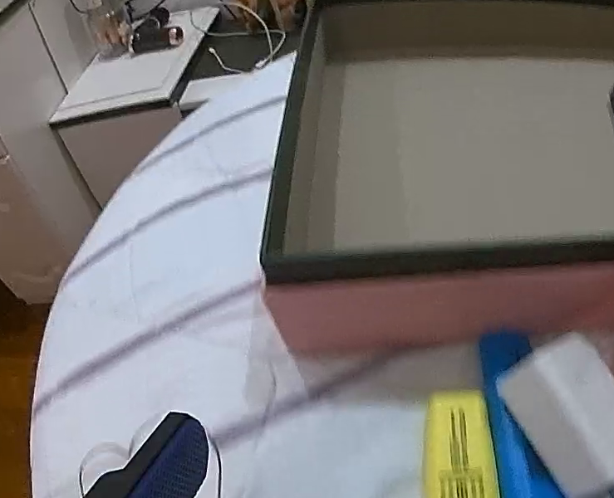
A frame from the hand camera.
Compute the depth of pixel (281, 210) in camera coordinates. The depth is 19.0 cm.
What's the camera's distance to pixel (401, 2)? 31.1 cm from the camera.
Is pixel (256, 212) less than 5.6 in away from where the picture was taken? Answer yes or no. no
